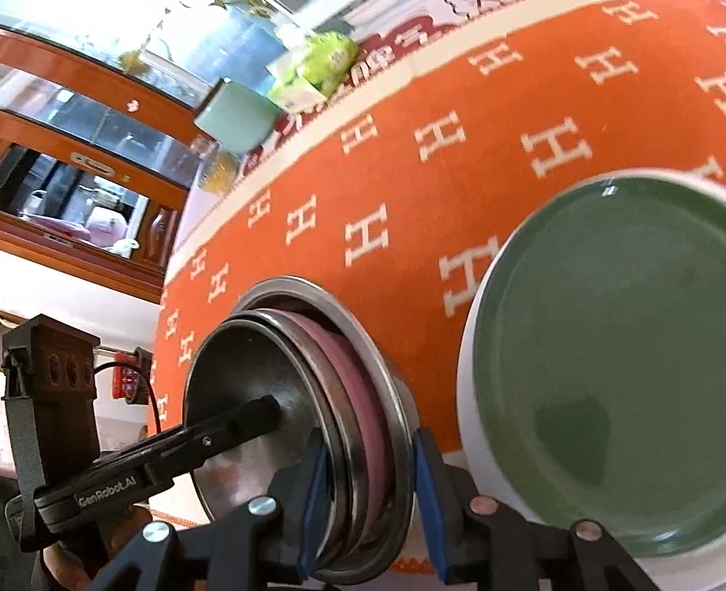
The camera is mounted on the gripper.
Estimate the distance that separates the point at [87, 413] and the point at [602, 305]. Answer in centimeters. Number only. 29.4
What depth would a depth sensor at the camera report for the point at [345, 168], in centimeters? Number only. 36.5
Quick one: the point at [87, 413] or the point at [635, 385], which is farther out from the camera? point at [87, 413]
